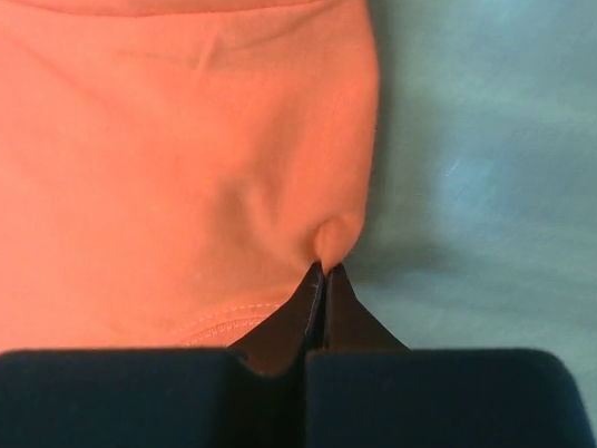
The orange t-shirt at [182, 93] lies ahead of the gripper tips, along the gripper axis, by 3.2 cm.
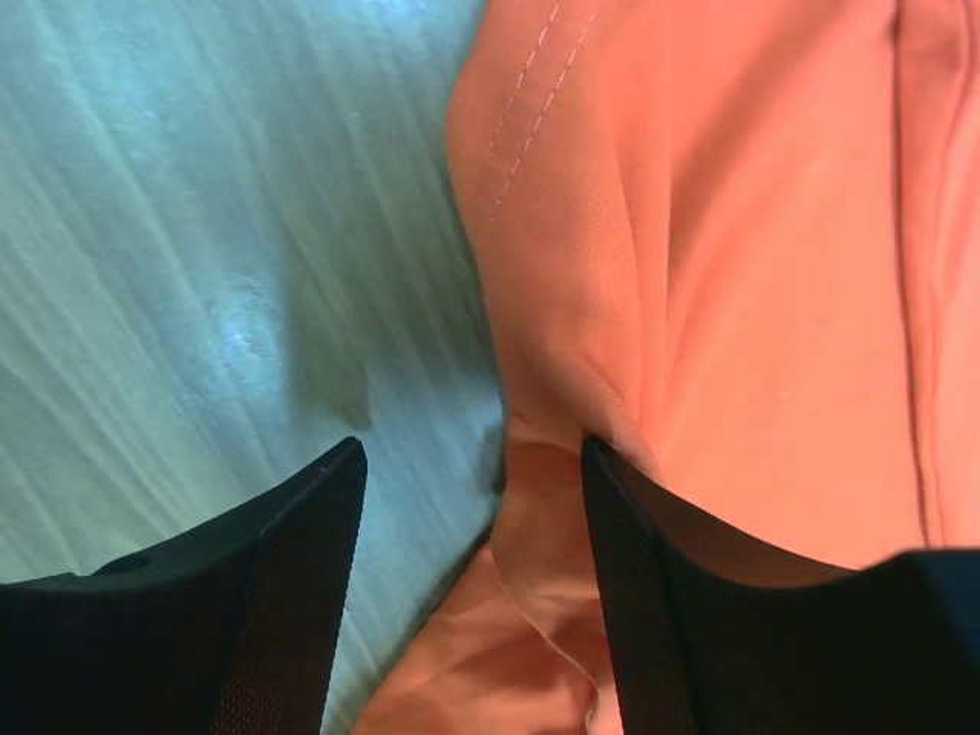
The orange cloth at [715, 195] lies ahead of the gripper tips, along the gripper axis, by 4.5 cm.
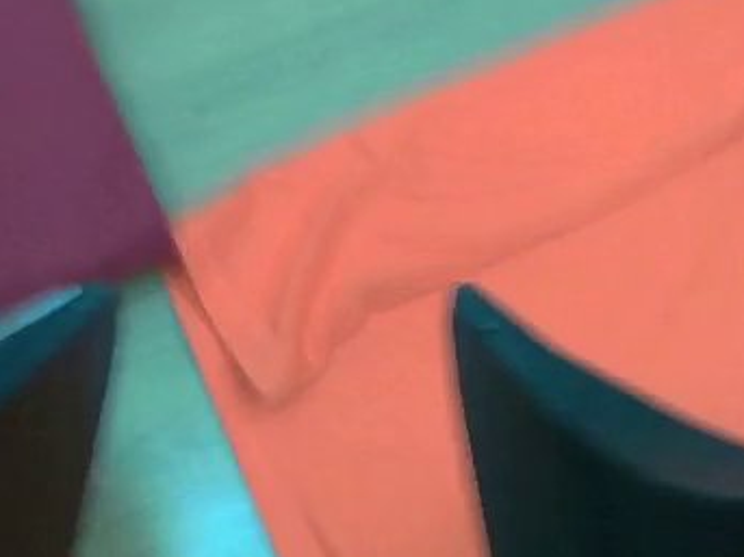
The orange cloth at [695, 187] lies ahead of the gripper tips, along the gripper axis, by 20.7 cm.
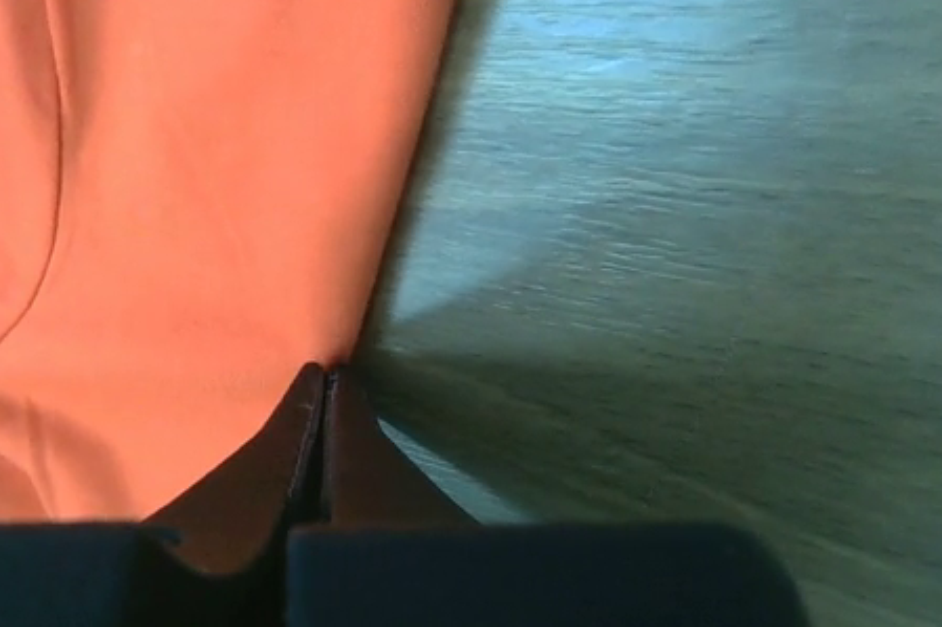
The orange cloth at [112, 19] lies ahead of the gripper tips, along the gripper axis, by 5.7 cm.
